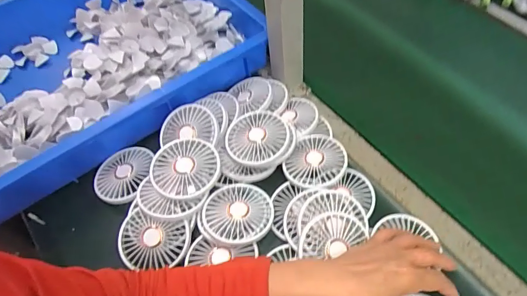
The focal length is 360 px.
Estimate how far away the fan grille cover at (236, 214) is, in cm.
45.5
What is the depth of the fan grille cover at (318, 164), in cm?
49.9
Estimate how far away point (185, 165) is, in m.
0.458
